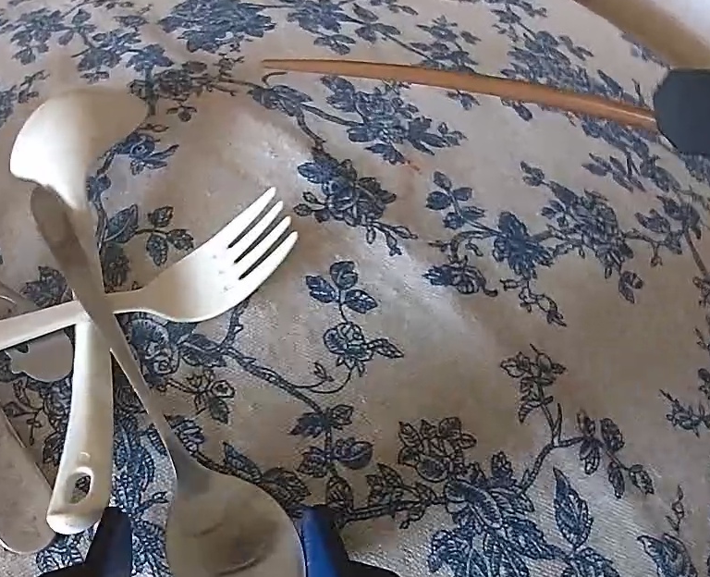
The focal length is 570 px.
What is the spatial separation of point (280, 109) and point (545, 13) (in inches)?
7.28

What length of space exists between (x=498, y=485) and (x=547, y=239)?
85 mm

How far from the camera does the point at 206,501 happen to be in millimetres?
123

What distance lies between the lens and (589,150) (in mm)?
215

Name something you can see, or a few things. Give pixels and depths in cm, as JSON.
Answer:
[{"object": "white plastic spoon", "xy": [71, 160], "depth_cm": 16.2}, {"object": "white fork", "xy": [141, 299], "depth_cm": 15.1}]

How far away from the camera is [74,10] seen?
0.266 m

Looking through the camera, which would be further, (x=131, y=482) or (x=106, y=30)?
(x=106, y=30)

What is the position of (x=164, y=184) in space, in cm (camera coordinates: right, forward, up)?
(-6.3, 18.4, 3.7)

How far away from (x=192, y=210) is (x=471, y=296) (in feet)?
0.297

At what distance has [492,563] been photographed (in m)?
0.123

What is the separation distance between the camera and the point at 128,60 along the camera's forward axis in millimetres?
230

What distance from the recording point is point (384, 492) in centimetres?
13.1

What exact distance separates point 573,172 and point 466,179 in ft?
0.153

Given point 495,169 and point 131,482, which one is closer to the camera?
point 131,482

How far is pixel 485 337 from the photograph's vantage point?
159mm

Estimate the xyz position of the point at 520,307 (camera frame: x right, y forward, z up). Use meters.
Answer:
(0.050, 0.166, -0.004)

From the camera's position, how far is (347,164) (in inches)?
7.64

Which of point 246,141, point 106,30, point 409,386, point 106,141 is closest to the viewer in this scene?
point 409,386
